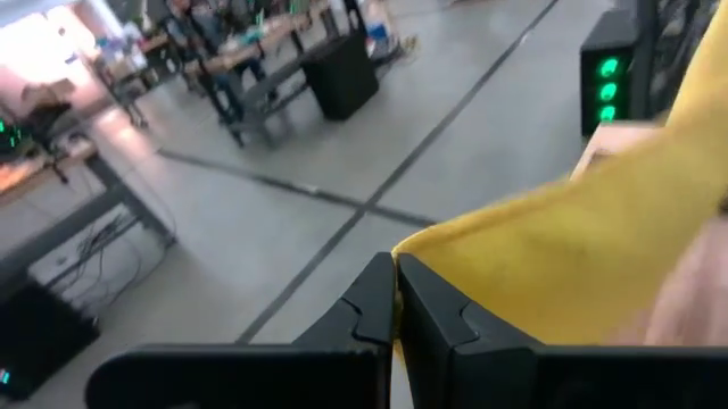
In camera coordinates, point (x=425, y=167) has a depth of 2.18 m.
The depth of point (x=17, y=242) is 2.26 m.
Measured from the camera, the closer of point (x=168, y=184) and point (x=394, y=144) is point (x=394, y=144).
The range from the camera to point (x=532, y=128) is 2.07 m.
